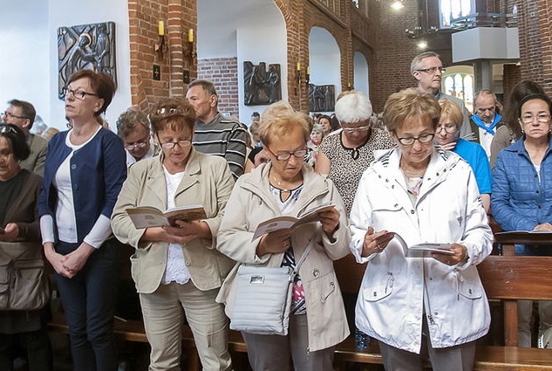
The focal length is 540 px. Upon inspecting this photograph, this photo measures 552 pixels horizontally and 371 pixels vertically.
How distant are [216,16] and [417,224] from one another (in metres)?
8.40

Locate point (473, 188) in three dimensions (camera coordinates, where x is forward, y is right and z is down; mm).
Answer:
(2126, 787, 14)

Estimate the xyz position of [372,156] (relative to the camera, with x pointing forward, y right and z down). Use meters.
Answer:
(3.04, 0.55, -0.16)

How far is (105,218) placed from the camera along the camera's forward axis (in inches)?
105

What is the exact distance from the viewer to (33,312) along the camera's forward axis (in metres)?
2.85

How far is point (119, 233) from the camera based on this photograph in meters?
2.51

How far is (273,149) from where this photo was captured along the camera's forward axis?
88.5 inches

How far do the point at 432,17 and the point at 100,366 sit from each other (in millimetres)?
19169

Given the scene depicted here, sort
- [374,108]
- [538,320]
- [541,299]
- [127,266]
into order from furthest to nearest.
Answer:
[374,108], [538,320], [127,266], [541,299]

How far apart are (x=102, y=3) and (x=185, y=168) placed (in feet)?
12.7

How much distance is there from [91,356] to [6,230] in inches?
29.8

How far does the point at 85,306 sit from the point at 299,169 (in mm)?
1322

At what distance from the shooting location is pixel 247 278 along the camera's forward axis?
7.33ft

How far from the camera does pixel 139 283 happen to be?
2503 mm

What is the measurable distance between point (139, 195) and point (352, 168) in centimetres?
120

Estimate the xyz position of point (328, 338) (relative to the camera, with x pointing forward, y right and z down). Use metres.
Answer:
(2.19, 0.21, 0.62)

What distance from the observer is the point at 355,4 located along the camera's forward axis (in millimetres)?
16224

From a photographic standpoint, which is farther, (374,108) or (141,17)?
(374,108)

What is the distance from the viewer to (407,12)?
18.6 m

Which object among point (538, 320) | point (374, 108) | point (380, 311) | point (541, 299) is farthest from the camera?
point (374, 108)

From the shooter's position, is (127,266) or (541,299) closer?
(541,299)

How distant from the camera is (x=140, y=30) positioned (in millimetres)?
5614

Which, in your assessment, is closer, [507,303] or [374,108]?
[507,303]
